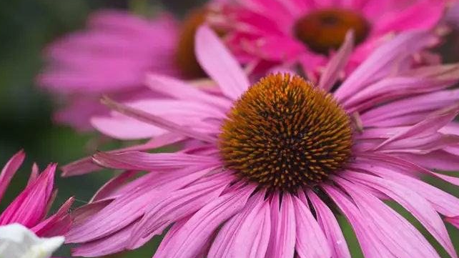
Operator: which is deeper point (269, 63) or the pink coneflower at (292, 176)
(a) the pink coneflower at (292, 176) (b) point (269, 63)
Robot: (b) point (269, 63)
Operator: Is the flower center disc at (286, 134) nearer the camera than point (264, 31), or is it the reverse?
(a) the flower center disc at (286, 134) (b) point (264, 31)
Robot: (a) the flower center disc at (286, 134)
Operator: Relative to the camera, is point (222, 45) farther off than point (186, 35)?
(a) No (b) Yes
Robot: (a) No
